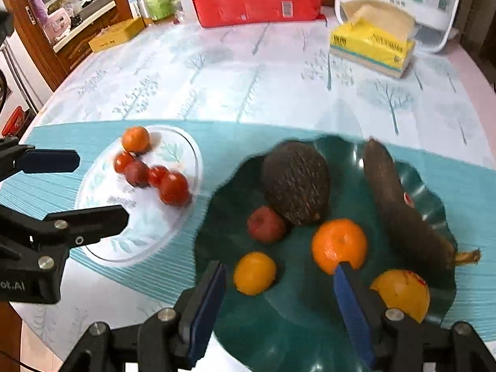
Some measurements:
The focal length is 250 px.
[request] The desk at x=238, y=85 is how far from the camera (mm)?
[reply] 344 mm
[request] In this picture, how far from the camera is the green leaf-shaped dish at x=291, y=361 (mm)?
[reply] 167 mm
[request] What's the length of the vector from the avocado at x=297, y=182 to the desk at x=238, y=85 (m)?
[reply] 0.234 m
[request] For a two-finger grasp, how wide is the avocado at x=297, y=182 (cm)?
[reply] 5.7 cm
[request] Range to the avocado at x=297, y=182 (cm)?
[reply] 19.3 cm
